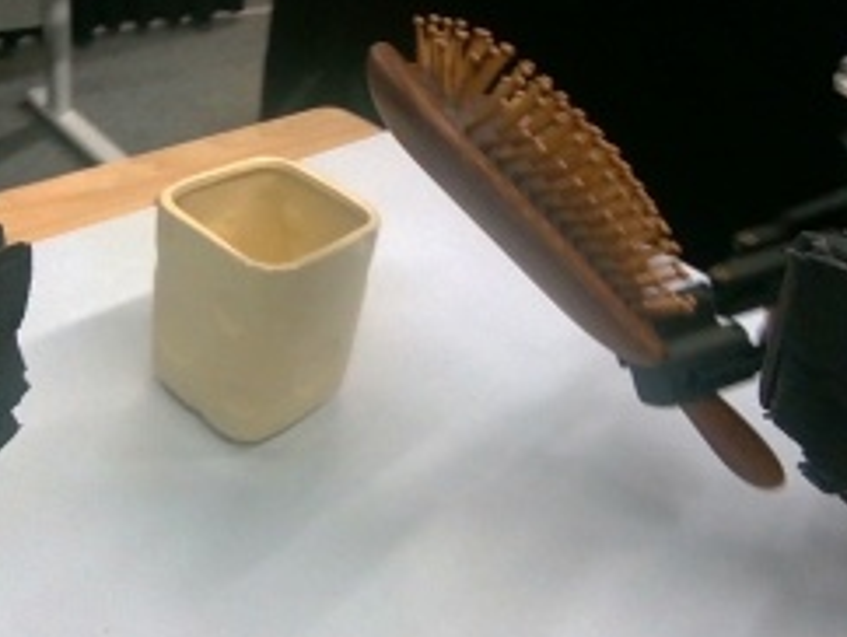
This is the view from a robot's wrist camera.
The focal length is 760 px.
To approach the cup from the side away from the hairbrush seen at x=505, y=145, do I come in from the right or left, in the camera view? left
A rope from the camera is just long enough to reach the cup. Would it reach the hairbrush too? yes
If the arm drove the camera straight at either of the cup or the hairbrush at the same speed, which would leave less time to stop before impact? the hairbrush
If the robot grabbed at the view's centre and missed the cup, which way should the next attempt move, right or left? left
